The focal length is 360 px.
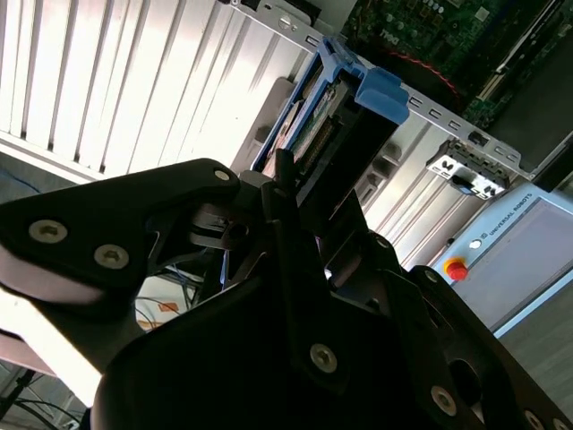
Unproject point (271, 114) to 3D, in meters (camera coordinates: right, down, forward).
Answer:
(-0.019, -0.136, 0.489)

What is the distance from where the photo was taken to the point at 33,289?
2.62 inches

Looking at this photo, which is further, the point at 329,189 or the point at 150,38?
the point at 150,38

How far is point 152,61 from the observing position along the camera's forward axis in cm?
46.4

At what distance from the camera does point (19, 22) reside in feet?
1.46

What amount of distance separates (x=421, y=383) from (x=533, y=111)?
44.8 cm

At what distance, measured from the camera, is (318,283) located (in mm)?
85

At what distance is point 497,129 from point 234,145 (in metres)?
0.36

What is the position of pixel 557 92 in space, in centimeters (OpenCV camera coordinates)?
(29.6, -13.1, 38.2)

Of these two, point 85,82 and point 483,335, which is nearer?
point 483,335

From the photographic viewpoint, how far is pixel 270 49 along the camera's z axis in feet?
1.48

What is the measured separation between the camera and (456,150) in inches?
14.95

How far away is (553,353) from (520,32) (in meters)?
2.27

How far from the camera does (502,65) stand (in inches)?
14.56

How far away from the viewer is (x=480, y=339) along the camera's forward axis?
0.10m

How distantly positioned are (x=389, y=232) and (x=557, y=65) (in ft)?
1.01

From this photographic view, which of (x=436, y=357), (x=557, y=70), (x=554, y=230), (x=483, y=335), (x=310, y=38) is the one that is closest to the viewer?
(x=436, y=357)
